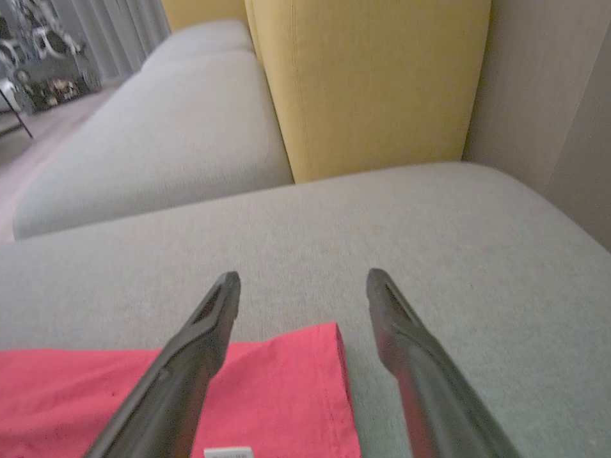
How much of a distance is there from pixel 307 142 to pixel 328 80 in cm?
10.2

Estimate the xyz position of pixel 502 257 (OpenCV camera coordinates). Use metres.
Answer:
(0.187, 0.027, 0.299)

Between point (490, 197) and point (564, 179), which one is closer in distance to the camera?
point (490, 197)

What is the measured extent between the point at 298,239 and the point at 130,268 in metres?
0.185

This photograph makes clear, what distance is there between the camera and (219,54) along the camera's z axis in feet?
4.389

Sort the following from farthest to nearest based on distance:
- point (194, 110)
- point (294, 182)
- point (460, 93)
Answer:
point (194, 110) > point (294, 182) > point (460, 93)

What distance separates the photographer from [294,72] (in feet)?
1.538

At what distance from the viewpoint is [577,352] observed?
0.222 meters

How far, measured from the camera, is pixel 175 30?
2.455 meters

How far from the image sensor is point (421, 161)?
1.842 feet

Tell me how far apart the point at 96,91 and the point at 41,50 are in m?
0.505

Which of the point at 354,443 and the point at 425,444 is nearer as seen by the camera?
the point at 425,444

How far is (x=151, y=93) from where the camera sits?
0.976 metres

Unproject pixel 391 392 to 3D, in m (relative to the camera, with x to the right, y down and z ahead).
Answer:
(0.060, 0.114, 0.211)

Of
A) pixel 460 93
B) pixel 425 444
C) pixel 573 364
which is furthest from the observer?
pixel 460 93

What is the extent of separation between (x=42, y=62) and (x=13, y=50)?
407 mm

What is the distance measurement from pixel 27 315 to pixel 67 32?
3419 mm

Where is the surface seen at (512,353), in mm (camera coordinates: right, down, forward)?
(152, 91, 225)

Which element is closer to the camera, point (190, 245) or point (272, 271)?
point (272, 271)

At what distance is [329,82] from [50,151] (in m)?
2.056

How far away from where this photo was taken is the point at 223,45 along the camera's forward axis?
1.574 metres

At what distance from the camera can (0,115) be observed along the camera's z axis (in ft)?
9.013

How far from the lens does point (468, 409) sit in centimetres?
5.8
